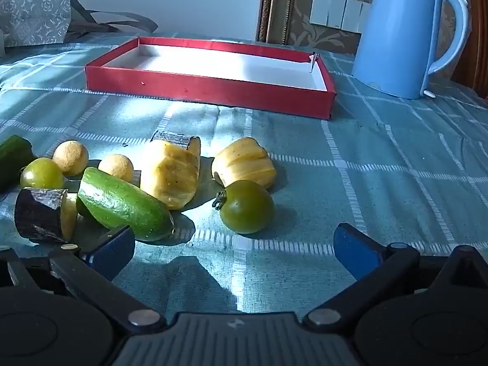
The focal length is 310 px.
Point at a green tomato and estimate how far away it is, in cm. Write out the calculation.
Pixel: (245, 205)
Edges: (230, 184), (260, 230)
Size in pixels = √((260 − 230)² + (230 − 184)²) = 55 px
Physical size ≈ 3.5 cm
Distance = focal length × physical size / size in pixels = 310 × 3.5 / 55 = 19.7 cm
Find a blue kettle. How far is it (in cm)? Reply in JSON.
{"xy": [396, 51], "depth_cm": 46.4}
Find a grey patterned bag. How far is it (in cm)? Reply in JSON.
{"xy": [31, 17], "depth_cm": 52.2}
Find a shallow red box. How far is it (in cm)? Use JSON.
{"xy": [302, 77], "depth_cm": 47.8}
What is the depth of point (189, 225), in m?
0.201
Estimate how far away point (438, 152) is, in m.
0.329
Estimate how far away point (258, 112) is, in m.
0.359
